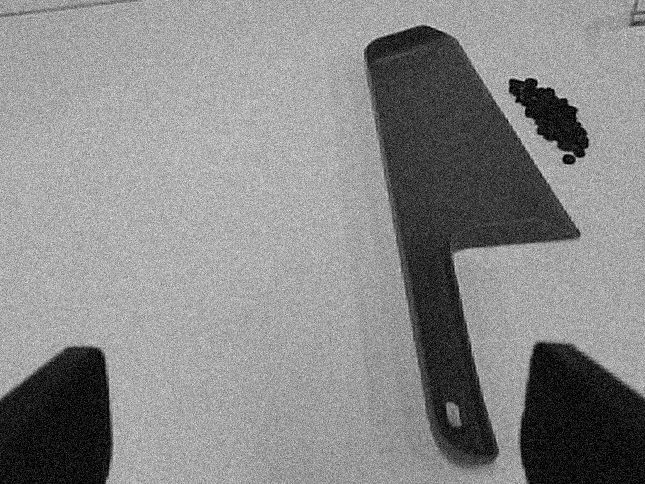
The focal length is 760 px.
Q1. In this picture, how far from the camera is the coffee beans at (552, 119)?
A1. 0.562 m.

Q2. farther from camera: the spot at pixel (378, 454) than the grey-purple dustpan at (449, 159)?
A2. No.

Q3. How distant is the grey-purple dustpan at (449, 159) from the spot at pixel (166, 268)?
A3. 0.210 m.

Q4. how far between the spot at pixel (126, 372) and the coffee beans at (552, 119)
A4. 0.350 m.

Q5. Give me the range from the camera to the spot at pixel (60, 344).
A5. 0.459 m.

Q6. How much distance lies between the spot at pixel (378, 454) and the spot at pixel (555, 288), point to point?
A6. 0.154 m.

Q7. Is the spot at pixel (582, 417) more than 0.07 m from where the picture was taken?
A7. Yes.

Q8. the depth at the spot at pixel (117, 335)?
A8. 0.462 m.

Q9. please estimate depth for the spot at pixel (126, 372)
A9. 0.446 m.

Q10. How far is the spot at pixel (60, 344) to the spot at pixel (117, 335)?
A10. 0.034 m.

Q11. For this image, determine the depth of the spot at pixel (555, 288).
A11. 0.472 m.

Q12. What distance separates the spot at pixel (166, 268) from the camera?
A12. 0.491 m.

